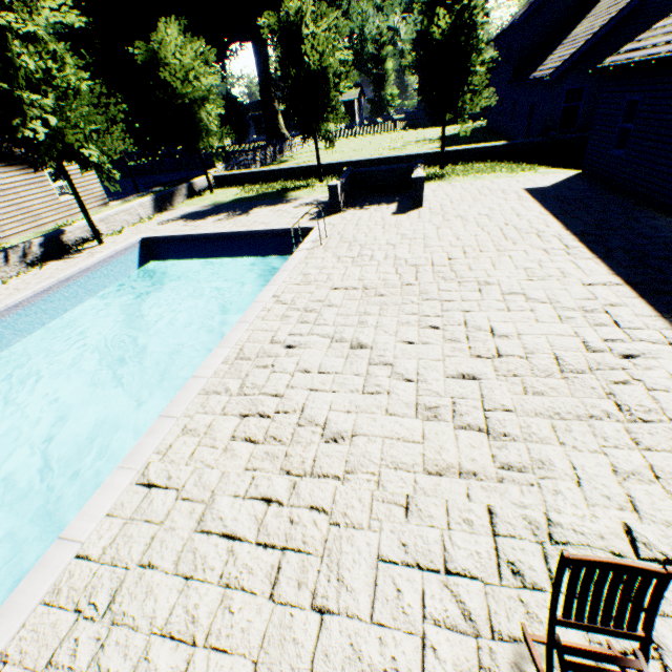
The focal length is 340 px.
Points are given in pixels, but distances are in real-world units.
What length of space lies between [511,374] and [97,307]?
13.2 meters

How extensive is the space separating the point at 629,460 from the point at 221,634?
164 inches

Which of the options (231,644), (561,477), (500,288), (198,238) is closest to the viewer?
(231,644)

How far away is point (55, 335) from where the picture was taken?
416 inches

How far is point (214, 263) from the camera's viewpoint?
13703mm

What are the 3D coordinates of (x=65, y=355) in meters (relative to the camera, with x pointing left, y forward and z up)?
(8.75, 10.88, -0.63)

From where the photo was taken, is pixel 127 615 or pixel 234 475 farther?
pixel 234 475

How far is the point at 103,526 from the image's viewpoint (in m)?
3.57

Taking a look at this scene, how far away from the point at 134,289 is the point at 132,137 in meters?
35.4

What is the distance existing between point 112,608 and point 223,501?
46.1 inches

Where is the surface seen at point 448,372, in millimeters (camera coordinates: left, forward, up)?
(-1643, 4891, -527)

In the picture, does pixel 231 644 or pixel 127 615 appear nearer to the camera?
pixel 231 644

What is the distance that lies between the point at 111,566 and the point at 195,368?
6604mm

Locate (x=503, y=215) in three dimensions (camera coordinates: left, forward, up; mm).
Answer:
(-5210, 10453, 3740)

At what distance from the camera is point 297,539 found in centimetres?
322

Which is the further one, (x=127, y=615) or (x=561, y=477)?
(x=561, y=477)

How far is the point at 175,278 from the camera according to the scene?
1457 centimetres

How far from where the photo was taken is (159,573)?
3119mm

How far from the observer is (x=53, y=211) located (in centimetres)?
1828

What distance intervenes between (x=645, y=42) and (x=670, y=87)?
9.69ft

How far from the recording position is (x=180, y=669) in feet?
8.36

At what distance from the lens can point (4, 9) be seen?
362 inches

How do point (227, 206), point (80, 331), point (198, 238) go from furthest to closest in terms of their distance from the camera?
point (227, 206) > point (198, 238) > point (80, 331)
